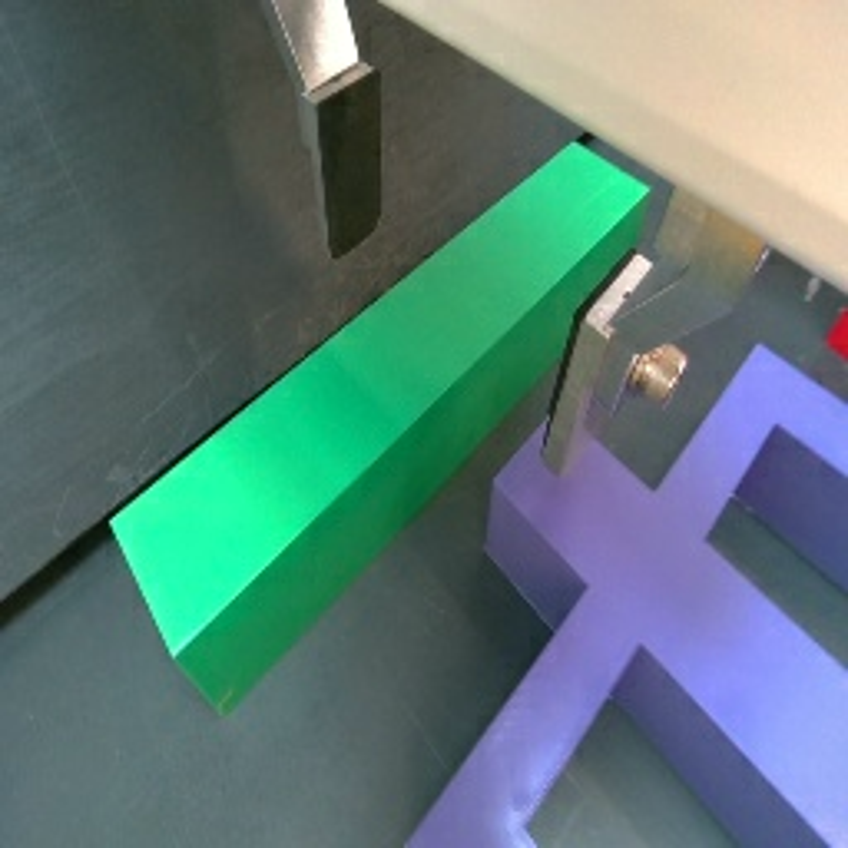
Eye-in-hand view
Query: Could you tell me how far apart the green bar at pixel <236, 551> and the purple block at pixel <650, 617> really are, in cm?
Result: 10.3 centimetres.
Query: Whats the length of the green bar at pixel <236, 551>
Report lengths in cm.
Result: 19.7 centimetres.
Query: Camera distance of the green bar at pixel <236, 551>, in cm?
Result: 12.9 centimetres.
